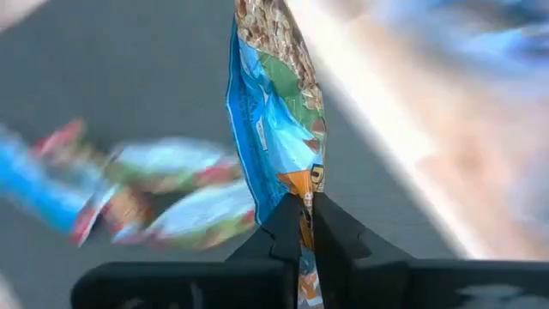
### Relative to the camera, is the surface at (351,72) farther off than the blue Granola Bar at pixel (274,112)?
Yes

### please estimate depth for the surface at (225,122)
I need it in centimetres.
About 25.9 centimetres

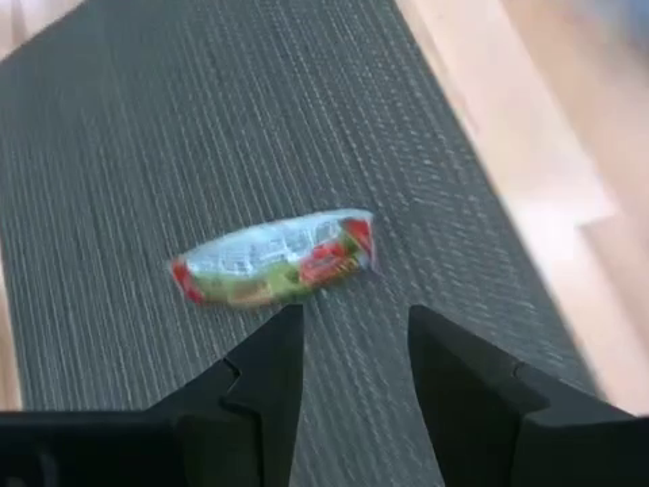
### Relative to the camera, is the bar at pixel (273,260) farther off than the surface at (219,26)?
No

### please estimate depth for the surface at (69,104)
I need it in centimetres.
About 35.9 centimetres

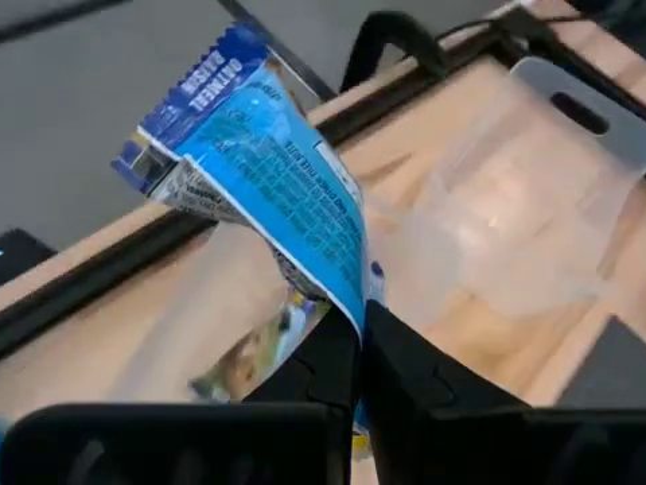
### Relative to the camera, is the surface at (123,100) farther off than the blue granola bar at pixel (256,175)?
Yes

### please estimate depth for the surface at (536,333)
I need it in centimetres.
About 34.0 centimetres

